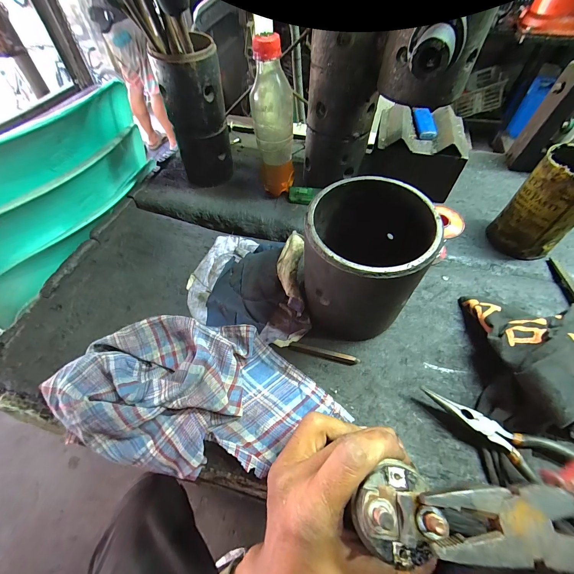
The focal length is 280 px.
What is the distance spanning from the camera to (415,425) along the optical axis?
0.263 m

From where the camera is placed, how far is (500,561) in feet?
0.426

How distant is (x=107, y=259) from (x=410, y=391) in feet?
1.306

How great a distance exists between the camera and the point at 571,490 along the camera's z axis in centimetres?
14.1

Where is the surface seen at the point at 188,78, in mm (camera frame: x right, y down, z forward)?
(-117, -247, 335)

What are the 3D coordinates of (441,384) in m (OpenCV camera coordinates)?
(0.154, 0.098, 0.284)

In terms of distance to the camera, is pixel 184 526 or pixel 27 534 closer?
pixel 184 526

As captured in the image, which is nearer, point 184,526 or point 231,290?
point 231,290

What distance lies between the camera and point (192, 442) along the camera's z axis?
24.4 centimetres

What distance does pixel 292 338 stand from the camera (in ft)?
1.030

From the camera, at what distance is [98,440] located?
0.248m

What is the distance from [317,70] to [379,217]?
0.644ft

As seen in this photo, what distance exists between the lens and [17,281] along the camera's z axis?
38.2 centimetres

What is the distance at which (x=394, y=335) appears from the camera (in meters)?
0.317

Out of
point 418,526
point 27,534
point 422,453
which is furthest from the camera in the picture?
point 27,534

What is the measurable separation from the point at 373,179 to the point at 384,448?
21.4cm

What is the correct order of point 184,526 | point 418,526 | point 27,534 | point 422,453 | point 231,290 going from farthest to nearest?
point 27,534 > point 184,526 > point 231,290 > point 422,453 > point 418,526

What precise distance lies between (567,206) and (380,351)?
0.253 m

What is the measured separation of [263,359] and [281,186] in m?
0.268

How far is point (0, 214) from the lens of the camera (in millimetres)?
332

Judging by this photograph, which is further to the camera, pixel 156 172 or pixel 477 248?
pixel 156 172

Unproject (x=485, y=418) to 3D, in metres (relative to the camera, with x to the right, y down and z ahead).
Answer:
(0.174, 0.115, 0.249)

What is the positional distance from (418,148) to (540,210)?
0.540 feet
